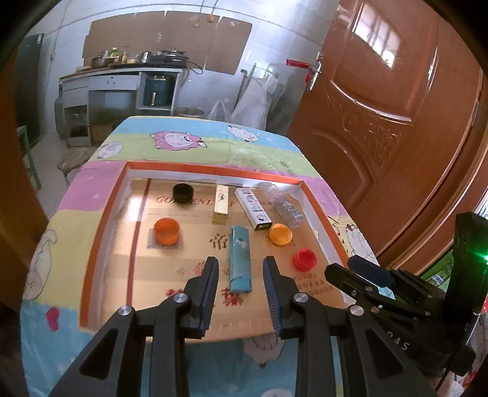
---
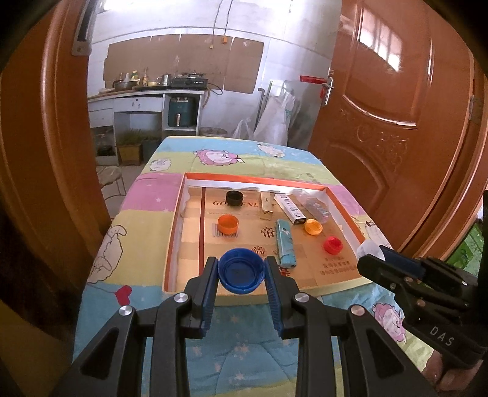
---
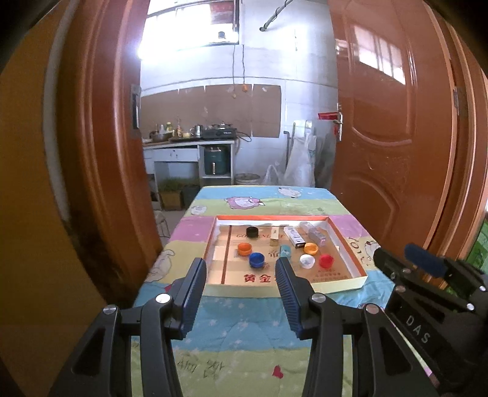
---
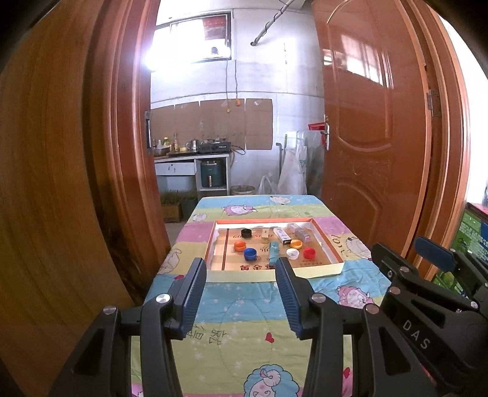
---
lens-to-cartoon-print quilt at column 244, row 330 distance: 0.256 m
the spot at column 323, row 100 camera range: 1.964 m
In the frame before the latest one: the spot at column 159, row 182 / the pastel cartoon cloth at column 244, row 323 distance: 1.969 m
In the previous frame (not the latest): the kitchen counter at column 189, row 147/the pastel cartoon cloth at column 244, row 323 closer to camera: the pastel cartoon cloth
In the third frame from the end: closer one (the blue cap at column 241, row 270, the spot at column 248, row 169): the blue cap at column 241, row 270
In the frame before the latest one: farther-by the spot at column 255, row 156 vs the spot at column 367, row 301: 1.884 m
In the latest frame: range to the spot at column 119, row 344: 0.050 m
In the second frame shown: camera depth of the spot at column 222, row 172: 0.412 m
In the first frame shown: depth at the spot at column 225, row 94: 1.663 m
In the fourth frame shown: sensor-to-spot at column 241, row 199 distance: 0.815 m
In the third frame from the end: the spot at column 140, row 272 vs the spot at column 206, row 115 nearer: the spot at column 140, row 272
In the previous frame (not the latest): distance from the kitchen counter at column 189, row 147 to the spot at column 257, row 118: 0.885 m
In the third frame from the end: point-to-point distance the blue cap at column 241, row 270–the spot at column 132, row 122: 2.093 m
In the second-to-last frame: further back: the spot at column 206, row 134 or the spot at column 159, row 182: the spot at column 159, row 182
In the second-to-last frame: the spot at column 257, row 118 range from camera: 1.982 m
